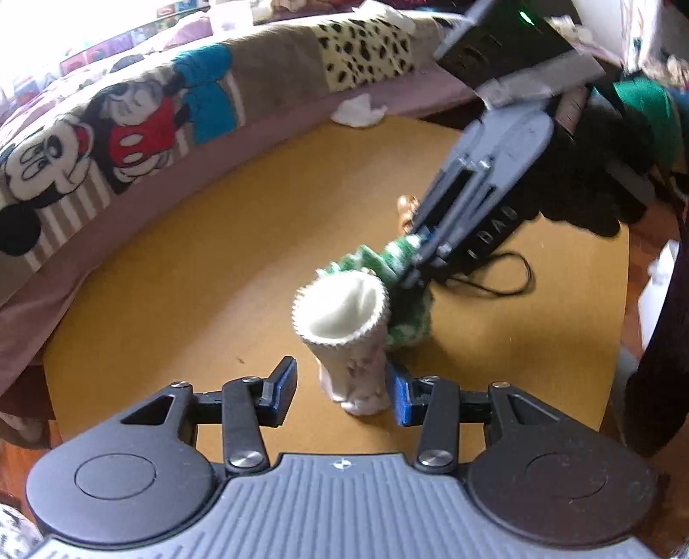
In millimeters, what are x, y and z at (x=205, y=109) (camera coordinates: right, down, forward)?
(-172, -226, 338)

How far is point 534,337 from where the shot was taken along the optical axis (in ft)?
0.67

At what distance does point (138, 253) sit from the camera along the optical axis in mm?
324

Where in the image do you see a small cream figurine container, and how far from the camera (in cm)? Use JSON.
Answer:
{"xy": [345, 331], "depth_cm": 12.7}

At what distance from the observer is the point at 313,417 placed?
7.40 inches

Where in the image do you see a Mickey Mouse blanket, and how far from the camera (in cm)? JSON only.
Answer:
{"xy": [121, 138], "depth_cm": 27.1}

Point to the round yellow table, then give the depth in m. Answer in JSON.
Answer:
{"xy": [181, 275], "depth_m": 0.289}

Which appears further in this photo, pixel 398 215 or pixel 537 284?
pixel 398 215

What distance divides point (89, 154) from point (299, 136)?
321 mm

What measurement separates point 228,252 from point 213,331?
9.3 cm

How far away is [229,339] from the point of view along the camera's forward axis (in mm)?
234

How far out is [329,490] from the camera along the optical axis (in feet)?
0.17

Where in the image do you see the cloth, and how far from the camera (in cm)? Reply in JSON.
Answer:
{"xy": [401, 297], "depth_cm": 18.1}

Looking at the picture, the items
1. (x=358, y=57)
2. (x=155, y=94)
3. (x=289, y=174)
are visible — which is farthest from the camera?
(x=358, y=57)

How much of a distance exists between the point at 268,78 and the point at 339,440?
456mm

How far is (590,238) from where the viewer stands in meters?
0.27

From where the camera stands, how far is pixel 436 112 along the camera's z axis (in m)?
0.70

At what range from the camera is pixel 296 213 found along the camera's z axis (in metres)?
0.33

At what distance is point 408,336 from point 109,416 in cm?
23.5

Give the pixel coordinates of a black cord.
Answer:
(495, 275)

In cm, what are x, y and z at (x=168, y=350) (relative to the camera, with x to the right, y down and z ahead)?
(-14.0, 5.1, 23.1)

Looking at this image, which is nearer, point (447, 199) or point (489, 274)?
point (447, 199)
